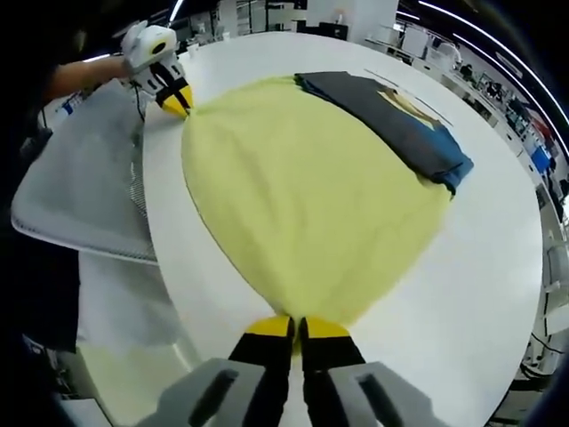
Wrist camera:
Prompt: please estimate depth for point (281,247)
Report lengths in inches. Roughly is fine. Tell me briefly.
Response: The camera is 6 inches from point (281,247).

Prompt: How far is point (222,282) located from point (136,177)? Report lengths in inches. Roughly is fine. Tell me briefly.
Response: Roughly 8 inches in a straight line.

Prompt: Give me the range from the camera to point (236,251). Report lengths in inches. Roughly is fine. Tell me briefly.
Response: About 6 inches from the camera.

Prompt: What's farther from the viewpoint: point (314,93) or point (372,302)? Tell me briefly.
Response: Point (314,93) sits farther back.

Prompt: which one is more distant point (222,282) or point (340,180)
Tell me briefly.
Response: Point (340,180), I'd say.

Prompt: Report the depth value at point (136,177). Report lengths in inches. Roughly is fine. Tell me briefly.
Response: About 7 inches.

